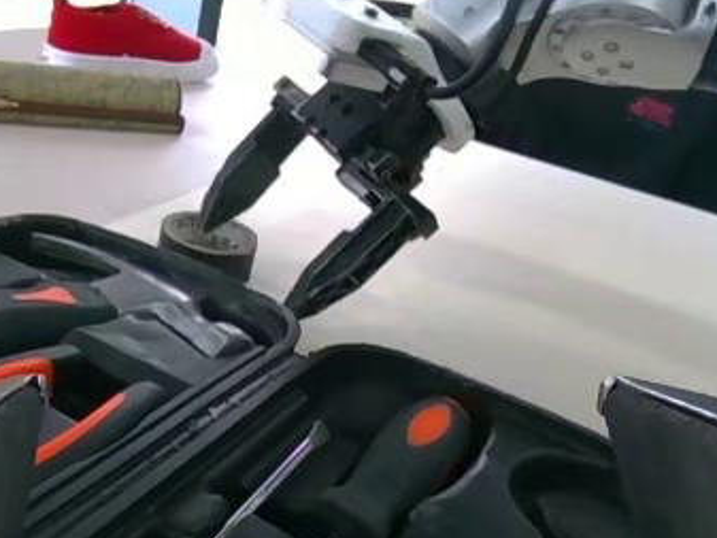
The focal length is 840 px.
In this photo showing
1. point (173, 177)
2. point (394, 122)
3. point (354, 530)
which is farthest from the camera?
point (173, 177)

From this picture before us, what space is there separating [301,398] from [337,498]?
58mm

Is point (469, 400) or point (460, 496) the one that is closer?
point (460, 496)

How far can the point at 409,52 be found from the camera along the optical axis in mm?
350

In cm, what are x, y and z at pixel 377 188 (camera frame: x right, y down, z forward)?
(0.7, -3.3, 36.1)

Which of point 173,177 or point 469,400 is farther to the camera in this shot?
point 173,177

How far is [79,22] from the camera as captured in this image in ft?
2.420

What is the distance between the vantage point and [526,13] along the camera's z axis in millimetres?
363

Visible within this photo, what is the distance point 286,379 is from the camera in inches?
10.75

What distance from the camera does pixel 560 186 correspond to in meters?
0.747

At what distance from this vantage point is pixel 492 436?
281mm

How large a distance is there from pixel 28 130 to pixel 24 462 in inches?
19.57

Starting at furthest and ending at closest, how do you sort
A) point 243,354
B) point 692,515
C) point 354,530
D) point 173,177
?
point 173,177 > point 243,354 > point 354,530 > point 692,515

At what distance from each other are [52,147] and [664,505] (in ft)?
1.633

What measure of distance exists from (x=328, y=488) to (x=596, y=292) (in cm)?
31.3

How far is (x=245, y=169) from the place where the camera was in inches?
15.80

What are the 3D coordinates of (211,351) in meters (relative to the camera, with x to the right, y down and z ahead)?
(-0.050, 0.028, 0.286)

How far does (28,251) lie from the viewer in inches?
13.10

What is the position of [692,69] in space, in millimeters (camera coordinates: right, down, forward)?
(135, -80, 371)

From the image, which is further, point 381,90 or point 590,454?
point 381,90

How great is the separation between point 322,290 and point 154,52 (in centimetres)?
51.0

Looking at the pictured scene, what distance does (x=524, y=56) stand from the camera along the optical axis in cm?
36.2

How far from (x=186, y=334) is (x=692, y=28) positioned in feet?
0.770
